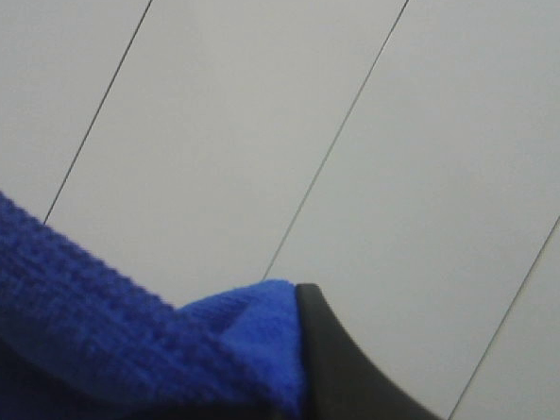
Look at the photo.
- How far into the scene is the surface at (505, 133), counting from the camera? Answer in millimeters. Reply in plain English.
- The estimated depth of the surface at (505, 133) from the camera is 641 millimetres.
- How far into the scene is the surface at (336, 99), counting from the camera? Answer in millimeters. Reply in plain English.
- The estimated depth of the surface at (336, 99) from the camera is 670 millimetres.
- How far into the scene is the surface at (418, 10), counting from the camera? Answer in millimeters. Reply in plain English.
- The estimated depth of the surface at (418, 10) from the camera is 633 millimetres.
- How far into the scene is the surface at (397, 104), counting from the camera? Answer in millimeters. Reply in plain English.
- The estimated depth of the surface at (397, 104) from the camera is 655 millimetres.
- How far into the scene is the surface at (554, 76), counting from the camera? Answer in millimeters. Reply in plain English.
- The estimated depth of the surface at (554, 76) from the camera is 623 millimetres.
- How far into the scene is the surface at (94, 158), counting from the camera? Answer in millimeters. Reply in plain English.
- The estimated depth of the surface at (94, 158) from the camera is 731 millimetres.
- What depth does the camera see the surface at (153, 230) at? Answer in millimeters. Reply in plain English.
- Looking through the camera, the surface at (153, 230) is about 732 millimetres away.
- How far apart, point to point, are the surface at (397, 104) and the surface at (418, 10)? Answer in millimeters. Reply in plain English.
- The segment joining the surface at (397, 104) and the surface at (418, 10) has a length of 126 millimetres.
